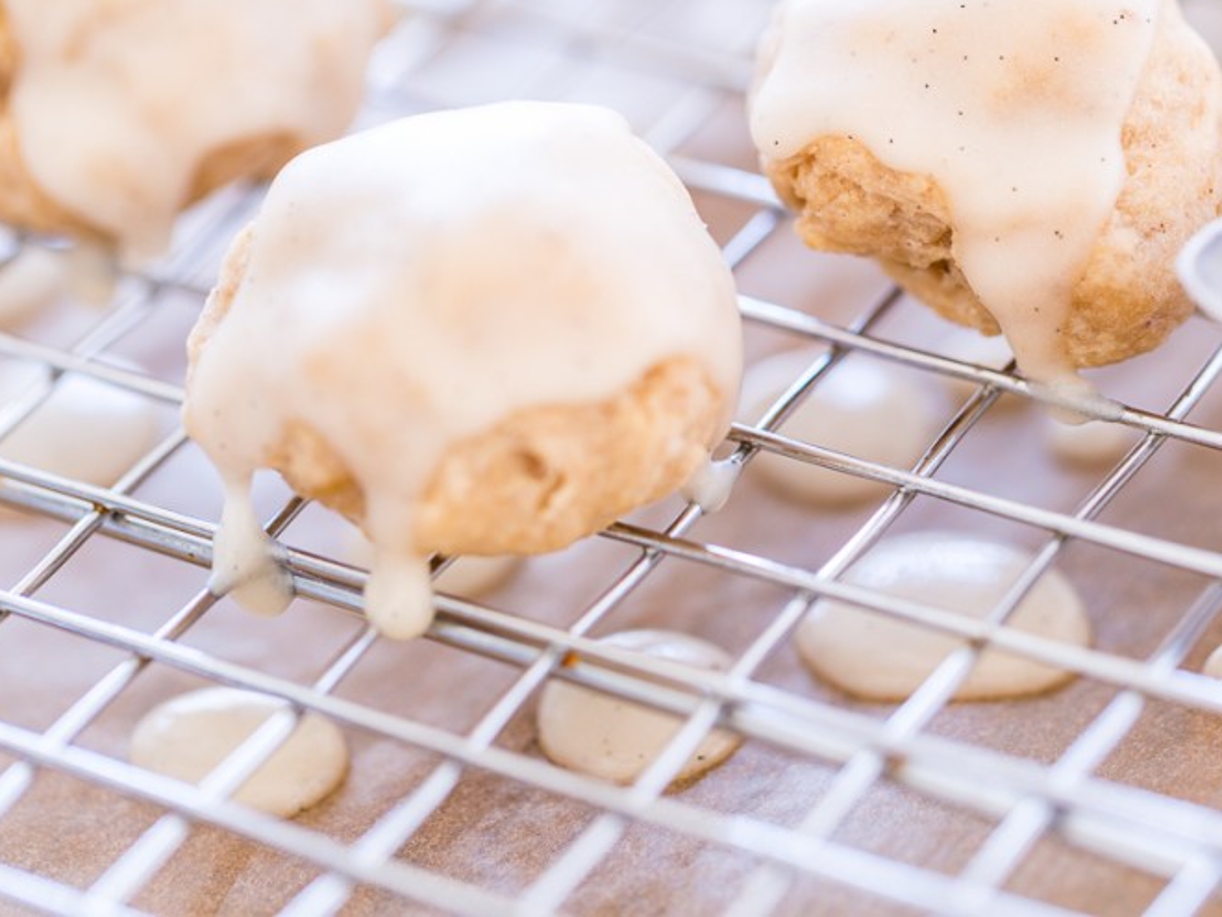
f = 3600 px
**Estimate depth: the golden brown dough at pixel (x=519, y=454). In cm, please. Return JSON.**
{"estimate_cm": 25.8}

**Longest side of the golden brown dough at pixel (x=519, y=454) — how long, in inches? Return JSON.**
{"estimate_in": 1.5}

